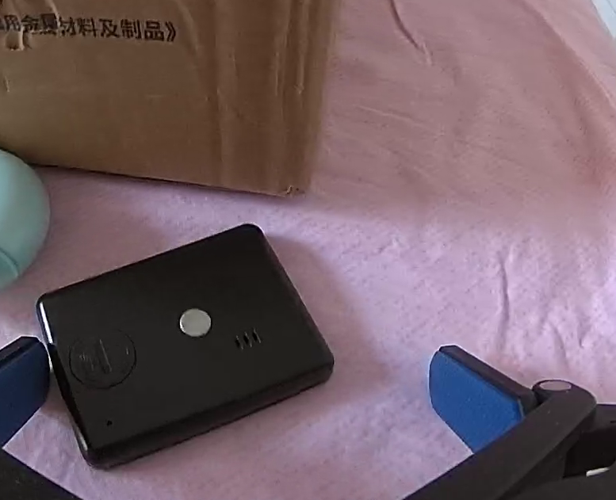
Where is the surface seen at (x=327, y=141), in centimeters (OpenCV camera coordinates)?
(0.7, -3.7, 19.8)

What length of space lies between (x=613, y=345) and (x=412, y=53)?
0.140 meters

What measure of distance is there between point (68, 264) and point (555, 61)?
0.217 metres

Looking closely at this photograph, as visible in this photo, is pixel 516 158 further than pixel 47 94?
Yes

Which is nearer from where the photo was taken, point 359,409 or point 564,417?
point 564,417

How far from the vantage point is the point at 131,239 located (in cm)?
16.7

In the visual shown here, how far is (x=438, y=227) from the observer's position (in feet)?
0.599

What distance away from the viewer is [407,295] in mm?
169

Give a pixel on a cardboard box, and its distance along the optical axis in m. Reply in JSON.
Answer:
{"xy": [72, 62], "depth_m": 0.135}

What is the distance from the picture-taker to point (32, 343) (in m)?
0.129

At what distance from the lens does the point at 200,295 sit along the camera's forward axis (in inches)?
6.02

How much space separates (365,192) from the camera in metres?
0.187

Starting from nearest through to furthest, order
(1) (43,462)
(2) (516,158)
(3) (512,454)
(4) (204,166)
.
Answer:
(3) (512,454), (1) (43,462), (4) (204,166), (2) (516,158)

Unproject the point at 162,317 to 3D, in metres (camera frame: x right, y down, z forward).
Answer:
(-0.037, 0.018, 0.148)

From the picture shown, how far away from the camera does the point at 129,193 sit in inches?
6.89

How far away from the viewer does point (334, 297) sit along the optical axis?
0.545 feet

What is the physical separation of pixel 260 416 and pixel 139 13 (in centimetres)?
10.2
